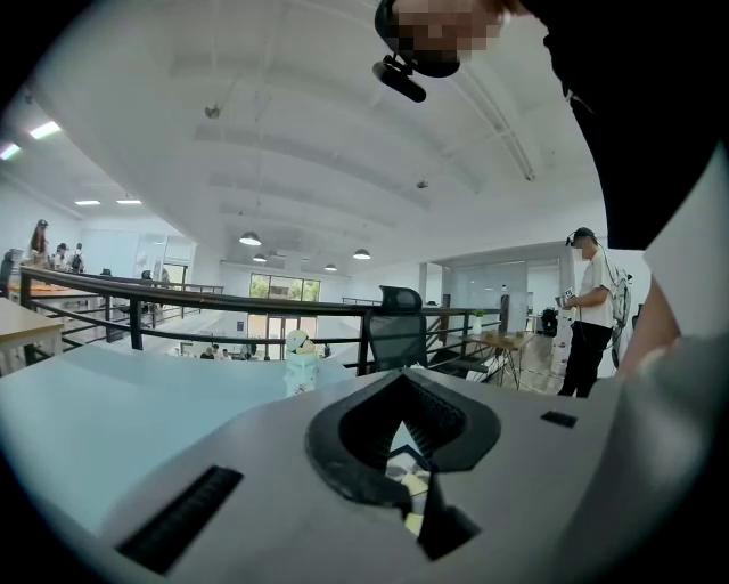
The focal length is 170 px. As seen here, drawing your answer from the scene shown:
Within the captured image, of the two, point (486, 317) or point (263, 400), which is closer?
point (263, 400)

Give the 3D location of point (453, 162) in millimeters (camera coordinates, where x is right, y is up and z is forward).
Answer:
(1779, 2388, 2628)

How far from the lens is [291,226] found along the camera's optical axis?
5.225 m

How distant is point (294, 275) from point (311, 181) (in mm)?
3544

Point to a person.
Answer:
(591,307)

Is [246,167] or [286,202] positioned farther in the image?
[286,202]

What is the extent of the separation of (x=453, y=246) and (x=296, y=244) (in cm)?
532.1

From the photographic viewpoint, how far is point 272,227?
17.296 feet

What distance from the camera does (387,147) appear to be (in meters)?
2.641

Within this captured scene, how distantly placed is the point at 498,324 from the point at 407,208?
3695 mm

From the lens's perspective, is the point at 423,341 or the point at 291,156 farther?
the point at 291,156

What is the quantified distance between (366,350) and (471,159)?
371.3 cm

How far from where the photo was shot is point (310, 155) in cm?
283.6

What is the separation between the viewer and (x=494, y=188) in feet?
9.721

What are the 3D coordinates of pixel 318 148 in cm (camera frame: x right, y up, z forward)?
(-84.9, 269.2, 275.5)

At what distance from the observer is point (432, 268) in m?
5.149

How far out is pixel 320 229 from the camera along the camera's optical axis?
546.3 centimetres

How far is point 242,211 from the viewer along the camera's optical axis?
4286 mm
